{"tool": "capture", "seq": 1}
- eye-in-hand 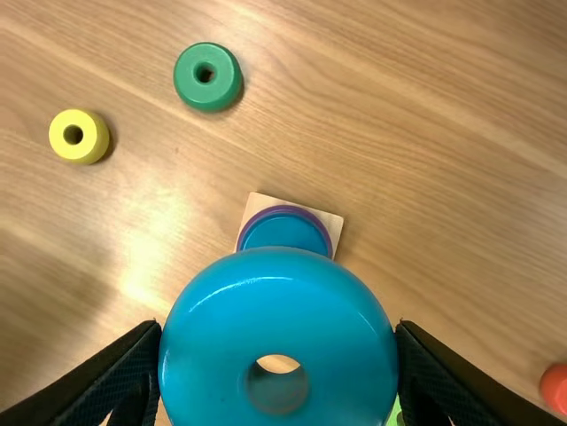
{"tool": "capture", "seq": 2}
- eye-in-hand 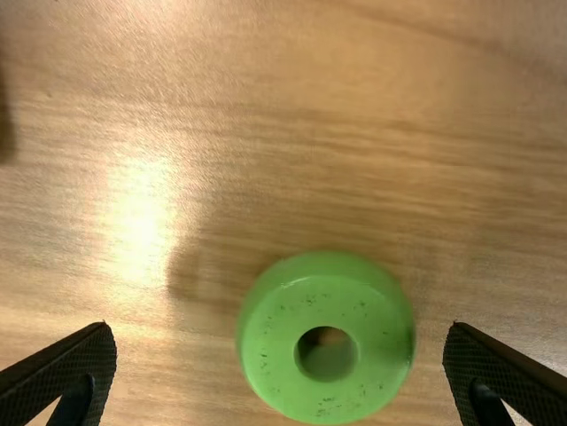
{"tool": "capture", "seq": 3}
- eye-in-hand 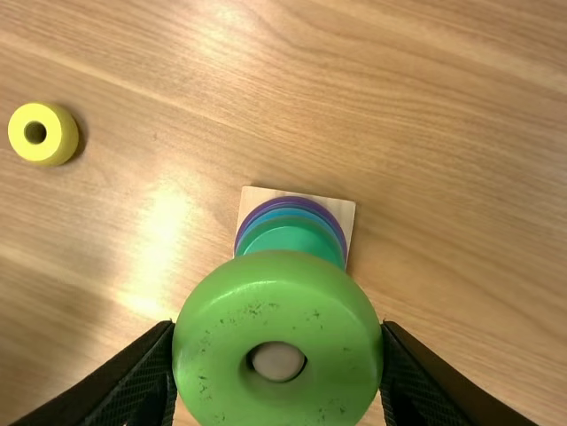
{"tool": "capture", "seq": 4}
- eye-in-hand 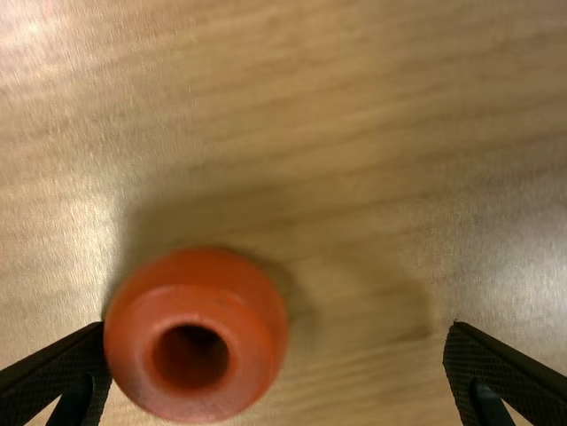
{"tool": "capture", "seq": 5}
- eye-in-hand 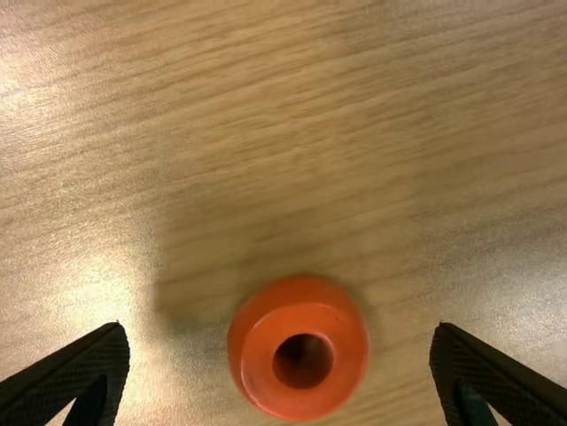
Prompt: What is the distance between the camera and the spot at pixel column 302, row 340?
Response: 11.5 centimetres

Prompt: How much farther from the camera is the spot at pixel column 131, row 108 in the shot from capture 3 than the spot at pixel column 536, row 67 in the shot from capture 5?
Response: 15.6 centimetres

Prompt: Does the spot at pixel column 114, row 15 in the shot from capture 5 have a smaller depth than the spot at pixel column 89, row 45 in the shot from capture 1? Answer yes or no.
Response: Yes

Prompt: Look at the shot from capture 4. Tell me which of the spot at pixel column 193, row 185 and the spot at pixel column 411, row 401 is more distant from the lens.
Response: The spot at pixel column 411, row 401

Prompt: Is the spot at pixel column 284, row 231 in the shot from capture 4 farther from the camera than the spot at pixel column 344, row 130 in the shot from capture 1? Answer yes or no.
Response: No

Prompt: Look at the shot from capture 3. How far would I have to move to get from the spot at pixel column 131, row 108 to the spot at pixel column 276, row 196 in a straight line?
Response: 13.5 centimetres

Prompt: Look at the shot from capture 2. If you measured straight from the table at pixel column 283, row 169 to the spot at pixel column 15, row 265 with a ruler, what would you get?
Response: 9.9 centimetres

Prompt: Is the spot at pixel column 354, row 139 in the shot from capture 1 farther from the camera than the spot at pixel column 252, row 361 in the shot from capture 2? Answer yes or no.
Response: Yes

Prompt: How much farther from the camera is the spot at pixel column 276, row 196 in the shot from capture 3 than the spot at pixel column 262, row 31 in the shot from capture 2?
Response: 15.2 centimetres

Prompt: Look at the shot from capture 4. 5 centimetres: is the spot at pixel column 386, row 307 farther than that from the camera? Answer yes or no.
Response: Yes

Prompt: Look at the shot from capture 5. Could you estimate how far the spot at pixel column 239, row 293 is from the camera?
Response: 11.4 centimetres

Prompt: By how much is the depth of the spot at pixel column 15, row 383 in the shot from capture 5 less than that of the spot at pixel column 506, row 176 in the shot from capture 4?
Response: 2.9 centimetres

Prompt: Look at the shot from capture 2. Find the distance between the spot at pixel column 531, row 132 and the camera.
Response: 9.8 centimetres

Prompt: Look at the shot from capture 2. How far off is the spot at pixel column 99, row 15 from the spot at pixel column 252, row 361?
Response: 10.9 centimetres

